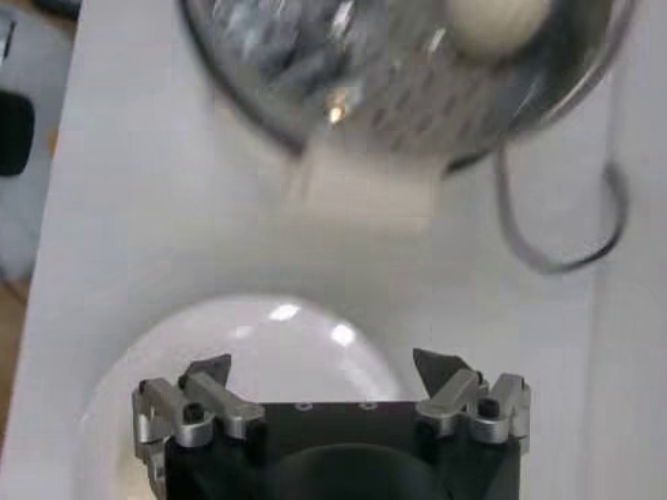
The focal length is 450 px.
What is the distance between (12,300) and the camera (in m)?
1.021

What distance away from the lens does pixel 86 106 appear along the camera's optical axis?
41.5cm

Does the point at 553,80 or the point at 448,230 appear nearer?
the point at 553,80

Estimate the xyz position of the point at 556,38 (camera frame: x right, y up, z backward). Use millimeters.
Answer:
(155, 147, -323)

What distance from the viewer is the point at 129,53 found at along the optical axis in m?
0.427

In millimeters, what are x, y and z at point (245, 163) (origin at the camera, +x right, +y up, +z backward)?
(-89, 86, -444)

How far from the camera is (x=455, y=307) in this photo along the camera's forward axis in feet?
1.590

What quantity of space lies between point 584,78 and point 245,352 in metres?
0.345

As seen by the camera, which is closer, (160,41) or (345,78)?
(345,78)

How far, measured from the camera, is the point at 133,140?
1.385ft

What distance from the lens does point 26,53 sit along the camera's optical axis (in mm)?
871

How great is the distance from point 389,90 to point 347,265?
0.624 feet

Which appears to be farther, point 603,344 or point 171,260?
point 603,344

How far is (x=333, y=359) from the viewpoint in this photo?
0.439 metres

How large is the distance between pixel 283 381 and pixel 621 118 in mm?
491

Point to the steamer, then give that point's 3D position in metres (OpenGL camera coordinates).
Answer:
(382, 80), at (0.034, 0.121, -0.324)

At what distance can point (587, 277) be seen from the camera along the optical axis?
0.523 m

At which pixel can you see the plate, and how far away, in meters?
[246,340], 0.423 meters

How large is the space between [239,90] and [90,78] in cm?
24.6
